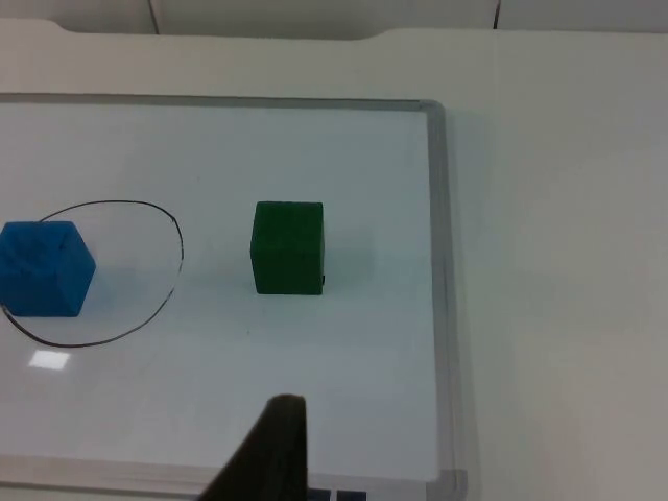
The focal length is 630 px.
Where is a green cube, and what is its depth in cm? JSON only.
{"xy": [288, 235], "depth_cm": 43.6}
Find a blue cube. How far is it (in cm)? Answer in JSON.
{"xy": [47, 263], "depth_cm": 42.9}
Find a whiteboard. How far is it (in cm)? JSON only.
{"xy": [172, 394], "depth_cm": 42.2}
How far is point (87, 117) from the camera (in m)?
0.62
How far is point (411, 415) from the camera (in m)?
0.40
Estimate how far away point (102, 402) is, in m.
0.42
